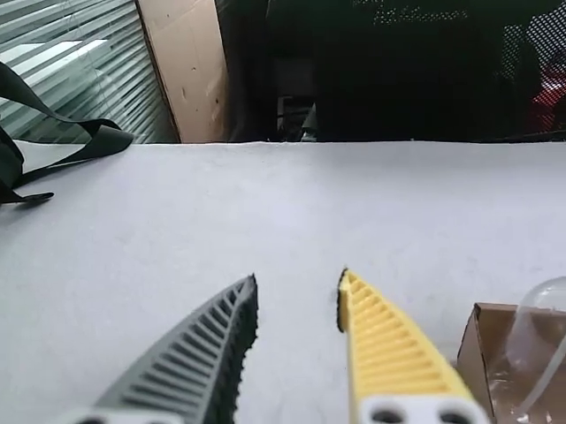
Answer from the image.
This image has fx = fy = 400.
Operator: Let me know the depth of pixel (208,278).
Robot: Somewhere near 307 millimetres.
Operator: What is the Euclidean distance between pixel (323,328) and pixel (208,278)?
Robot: About 98 millimetres.
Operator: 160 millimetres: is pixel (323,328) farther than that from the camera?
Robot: Yes.
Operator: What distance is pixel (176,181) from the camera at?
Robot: I'd say 420 millimetres.
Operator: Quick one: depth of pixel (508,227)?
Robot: 319 millimetres from the camera.
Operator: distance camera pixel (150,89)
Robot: Close to 893 millimetres.
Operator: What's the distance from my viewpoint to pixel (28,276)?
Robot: 327 millimetres or so.
